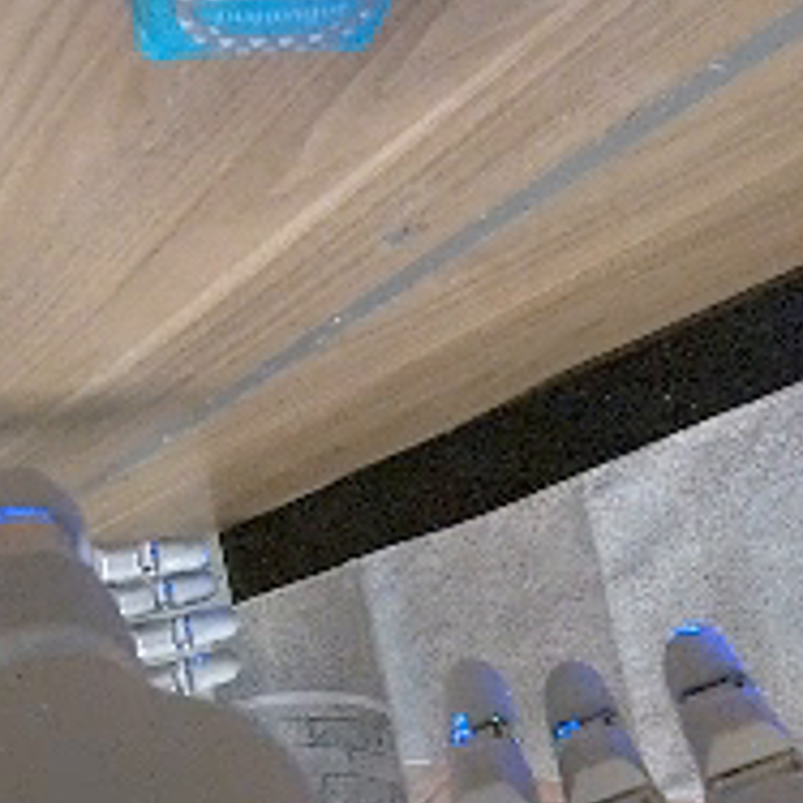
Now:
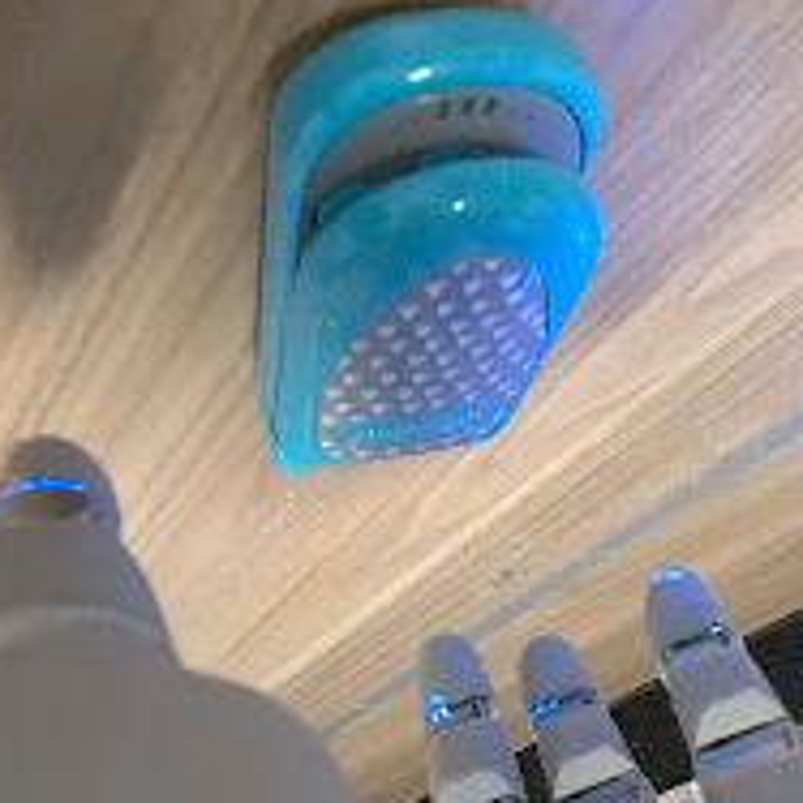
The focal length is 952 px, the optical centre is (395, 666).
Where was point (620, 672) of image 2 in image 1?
[526, 360]
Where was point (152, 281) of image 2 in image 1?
out of view
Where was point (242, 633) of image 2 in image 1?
[128, 270]
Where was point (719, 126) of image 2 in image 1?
out of view
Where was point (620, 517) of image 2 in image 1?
[522, 174]
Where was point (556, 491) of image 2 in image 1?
[453, 135]
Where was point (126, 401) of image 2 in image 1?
out of view
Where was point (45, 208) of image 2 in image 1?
out of view
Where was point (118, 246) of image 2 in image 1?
out of view
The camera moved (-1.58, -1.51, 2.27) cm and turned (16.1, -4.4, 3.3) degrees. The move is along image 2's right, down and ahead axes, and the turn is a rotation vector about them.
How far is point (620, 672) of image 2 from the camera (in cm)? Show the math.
Match in image 1: (526, 360)
Lens distortion: small, but non-square pixels can throw off triangulation
Depth by eye: about 59.4 cm
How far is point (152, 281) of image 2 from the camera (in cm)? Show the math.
Match in image 1: out of view, so can't triangulate
Depth by eye: about 17.6 cm
